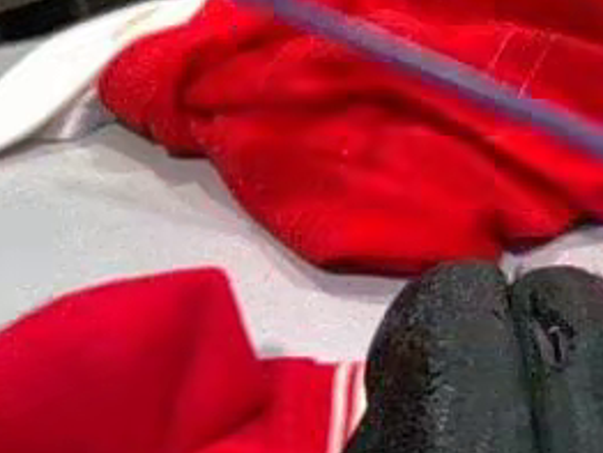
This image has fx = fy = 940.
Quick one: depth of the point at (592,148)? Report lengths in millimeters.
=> 327 millimeters
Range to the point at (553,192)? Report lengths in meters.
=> 0.32 meters
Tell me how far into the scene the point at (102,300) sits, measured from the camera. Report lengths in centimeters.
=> 23 centimeters
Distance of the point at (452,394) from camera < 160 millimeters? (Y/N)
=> Y
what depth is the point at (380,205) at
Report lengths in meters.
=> 0.32 meters
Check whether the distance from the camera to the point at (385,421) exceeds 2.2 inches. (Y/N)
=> Y
